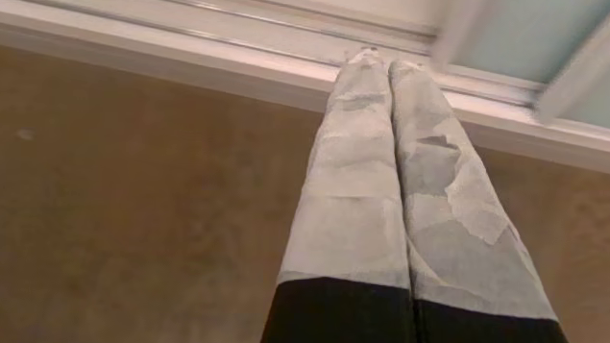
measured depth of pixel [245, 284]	71 centimeters
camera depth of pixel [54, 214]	72 centimeters
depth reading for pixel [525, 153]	78 centimeters
